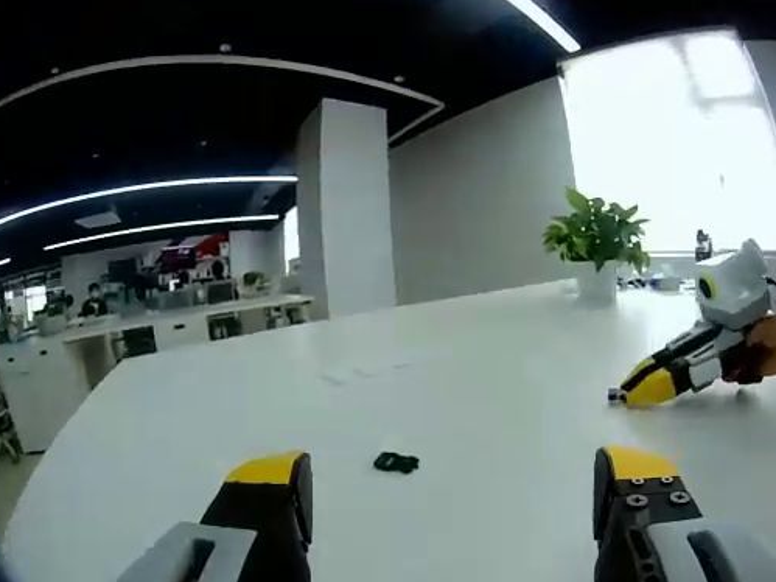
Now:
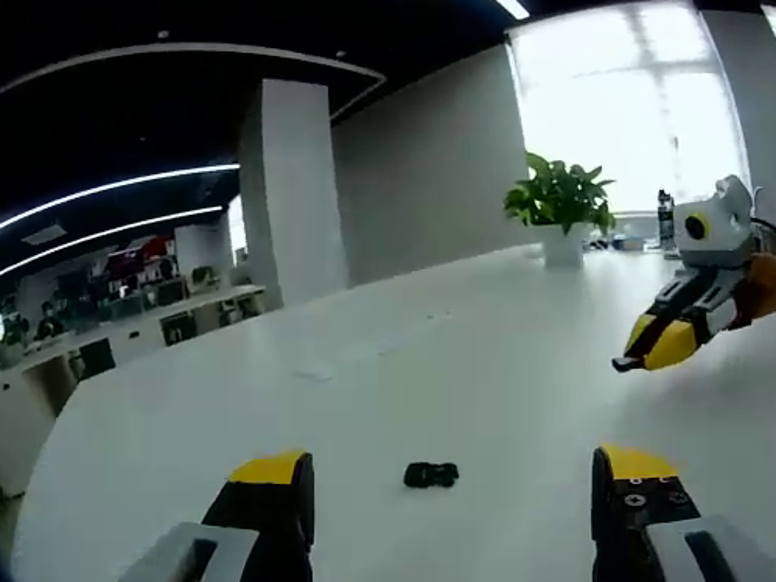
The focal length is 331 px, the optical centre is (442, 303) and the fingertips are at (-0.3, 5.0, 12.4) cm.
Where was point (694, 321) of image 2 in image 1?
[675, 372]
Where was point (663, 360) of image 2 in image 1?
[643, 400]
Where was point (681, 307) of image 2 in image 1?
[675, 357]
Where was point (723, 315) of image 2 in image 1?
[709, 371]
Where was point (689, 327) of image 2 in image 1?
[668, 377]
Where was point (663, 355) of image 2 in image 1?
[643, 396]
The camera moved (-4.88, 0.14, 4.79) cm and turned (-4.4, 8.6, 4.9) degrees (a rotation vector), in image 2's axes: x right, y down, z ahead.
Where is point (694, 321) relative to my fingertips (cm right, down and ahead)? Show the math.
Match in image 1: (675, 372)
Lens distortion: too large to triangulate
Depth by eye: about 19.8 cm
Right of the camera: about 19.2 cm
Down from the camera: about 1.4 cm
From the fingertips = (right, down, depth) - fingertips = (19.2, 1.4, 19.8) - (-0.3, 5.0, 12.4) = (19.5, -3.6, 7.4) cm
Between the fingers? no
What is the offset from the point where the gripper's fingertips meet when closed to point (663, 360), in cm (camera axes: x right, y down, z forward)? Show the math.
Match in image 1: (643, 400)
Lens distortion: too large to triangulate
Depth by eye: about 20.6 cm
Right of the camera: about 16.6 cm
Down from the camera: about 4.3 cm
From the fingertips = (right, down, depth) - fingertips = (16.6, 4.3, 20.6) - (-0.3, 5.0, 12.4) = (16.9, -0.7, 8.2) cm
Between the fingers? no
